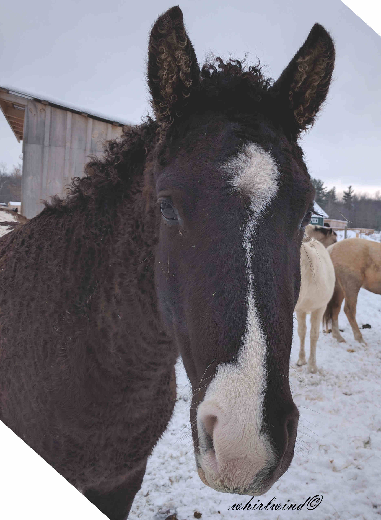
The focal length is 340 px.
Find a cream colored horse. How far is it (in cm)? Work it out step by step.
Location: (313, 295)
Opposite edges: (308, 369), (317, 240)
Size in the image = sqrt((317 - 308)^2 + (369 - 240)^2) = 129 px
Physical size: about 135.0 cm
Distance from the camera = focal length * physical size / size in the image = 340 * 135.0 / 129 = 355.8 cm
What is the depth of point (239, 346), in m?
0.92
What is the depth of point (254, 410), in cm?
88.1
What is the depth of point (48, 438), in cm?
146.5
